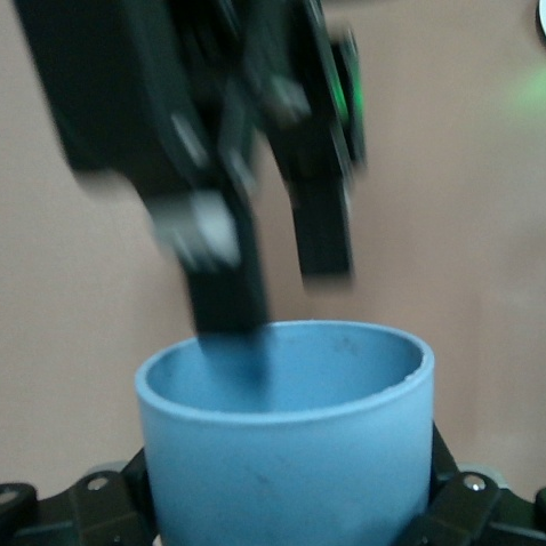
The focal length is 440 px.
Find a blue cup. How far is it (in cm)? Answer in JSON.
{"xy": [288, 431], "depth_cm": 8.8}
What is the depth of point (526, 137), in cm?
61.8
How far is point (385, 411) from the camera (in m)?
0.096
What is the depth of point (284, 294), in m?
0.491
